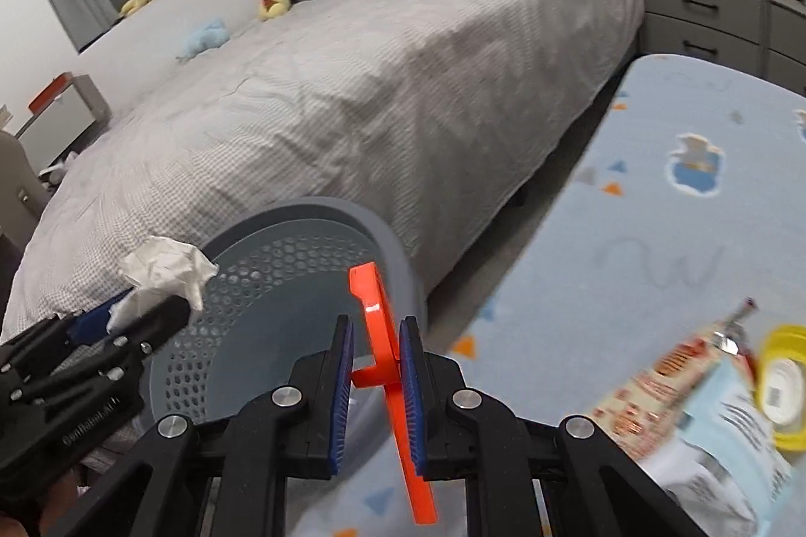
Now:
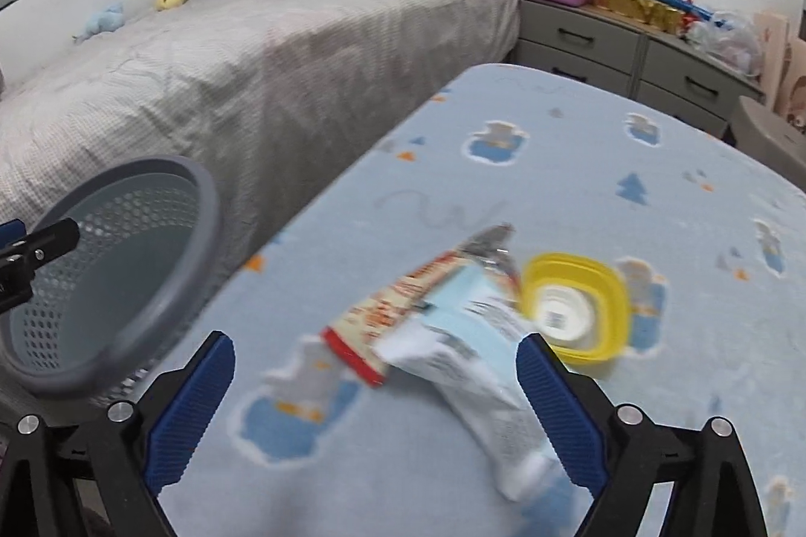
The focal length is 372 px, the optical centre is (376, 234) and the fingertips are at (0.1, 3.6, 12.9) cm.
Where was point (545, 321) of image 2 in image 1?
[767, 400]
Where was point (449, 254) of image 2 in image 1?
[698, 342]
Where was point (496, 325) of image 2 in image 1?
[746, 434]
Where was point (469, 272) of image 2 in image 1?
[721, 369]
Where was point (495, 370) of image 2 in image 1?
[741, 487]
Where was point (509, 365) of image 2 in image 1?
[755, 481]
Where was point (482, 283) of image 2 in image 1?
[731, 379]
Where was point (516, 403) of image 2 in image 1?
[750, 515]
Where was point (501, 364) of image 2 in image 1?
[749, 480]
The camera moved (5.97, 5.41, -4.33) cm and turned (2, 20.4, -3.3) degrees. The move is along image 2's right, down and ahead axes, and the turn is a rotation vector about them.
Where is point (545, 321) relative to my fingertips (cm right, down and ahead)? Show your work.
Match in image 1: (767, 400)
Lens distortion: too large to triangulate
Depth ~ 20.7 cm
Right of the camera ~ 10.4 cm
Down from the camera ~ 5.3 cm
From the fingertips = (right, down, depth) - fingertips = (10.4, 5.3, 20.7) - (0.1, 3.6, 12.9) = (10.3, 1.7, 7.8) cm
Between the fingers? no
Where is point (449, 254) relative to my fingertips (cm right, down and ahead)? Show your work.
Match in image 1: (698, 342)
Lens distortion: too large to triangulate
Depth ~ 21.1 cm
Right of the camera = (x - centre x) * depth / focal length = (449 - 376) * 21.1 / 372 = 4.1 cm
Down from the camera = (y - centre y) * depth / focal length = (254 - 234) * 21.1 / 372 = 1.1 cm
From the fingertips = (right, down, depth) - fingertips = (4.1, 1.1, 21.1) - (0.1, 3.6, 12.9) = (4.0, -2.5, 8.2) cm
Between the fingers? no
